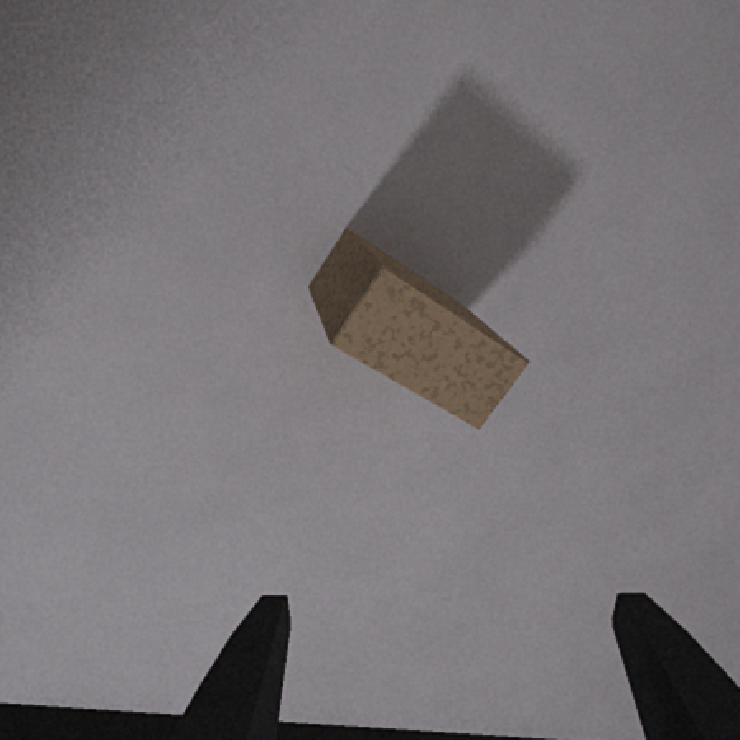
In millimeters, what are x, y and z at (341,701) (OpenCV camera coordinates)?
(-17, 211, 387)

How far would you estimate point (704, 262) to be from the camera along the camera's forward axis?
31.8cm

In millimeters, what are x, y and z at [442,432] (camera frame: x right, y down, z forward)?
(39, 34, 327)

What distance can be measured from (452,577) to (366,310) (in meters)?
0.222

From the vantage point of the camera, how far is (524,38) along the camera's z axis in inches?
10.29

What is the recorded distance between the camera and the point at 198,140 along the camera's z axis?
0.253 m

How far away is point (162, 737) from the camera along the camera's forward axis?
593 mm

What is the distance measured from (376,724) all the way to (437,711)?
0.138ft

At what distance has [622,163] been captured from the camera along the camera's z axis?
0.951 ft

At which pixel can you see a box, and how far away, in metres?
(412, 330), 0.213 metres

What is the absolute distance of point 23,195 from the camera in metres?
0.249

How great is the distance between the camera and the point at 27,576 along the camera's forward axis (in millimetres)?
312

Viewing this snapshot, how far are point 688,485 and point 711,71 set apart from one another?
0.768 feet

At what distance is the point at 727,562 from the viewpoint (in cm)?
40.8

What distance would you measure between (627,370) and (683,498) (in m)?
0.107
